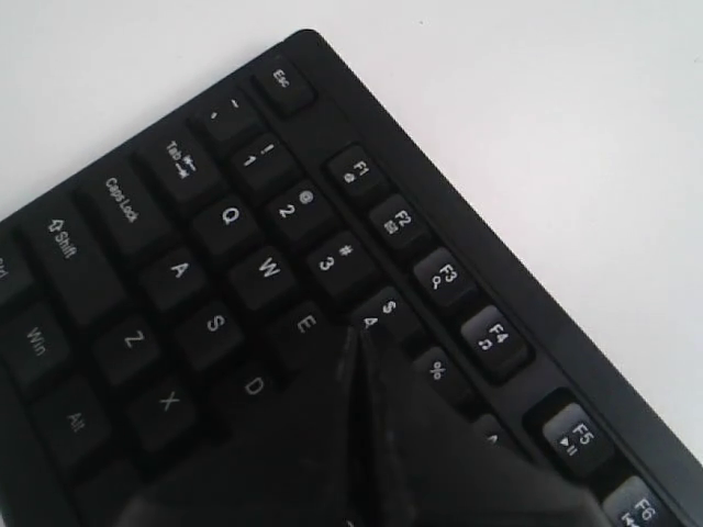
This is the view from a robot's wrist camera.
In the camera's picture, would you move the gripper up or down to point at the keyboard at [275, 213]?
It has to go up to point at the keyboard.
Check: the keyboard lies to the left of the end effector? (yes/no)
yes
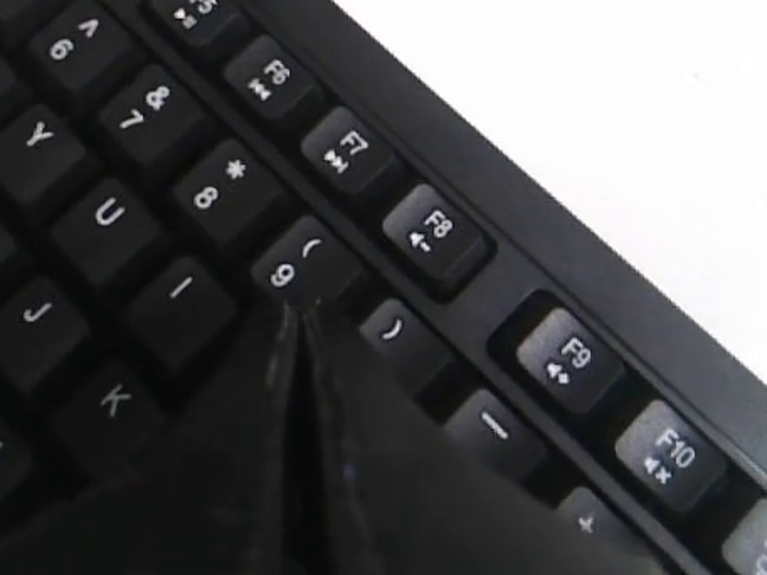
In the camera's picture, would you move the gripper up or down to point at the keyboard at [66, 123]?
It has to go up to point at the keyboard.
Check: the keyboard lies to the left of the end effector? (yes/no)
yes
